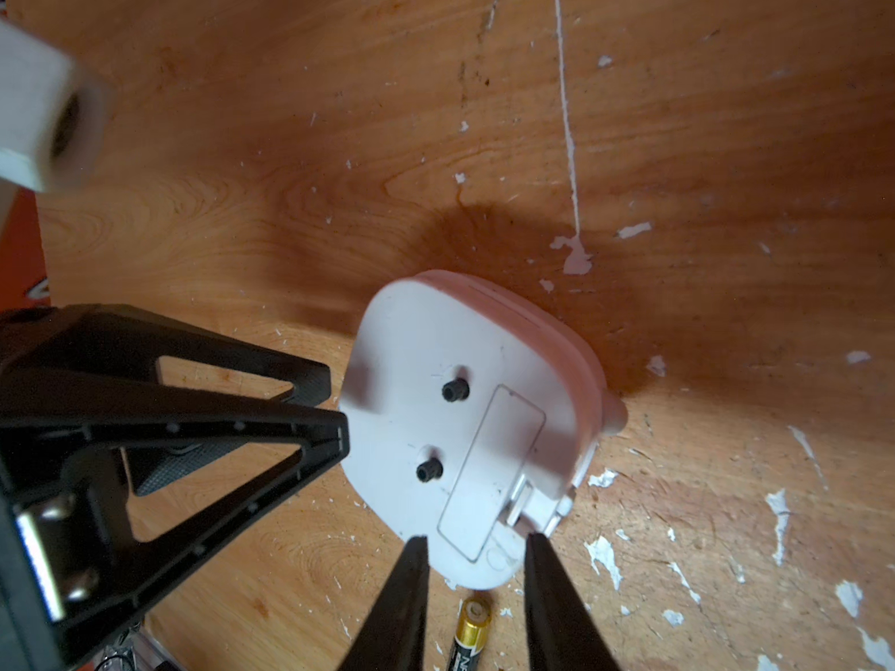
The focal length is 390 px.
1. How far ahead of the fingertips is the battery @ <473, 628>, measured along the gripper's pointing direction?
roughly 4 centimetres
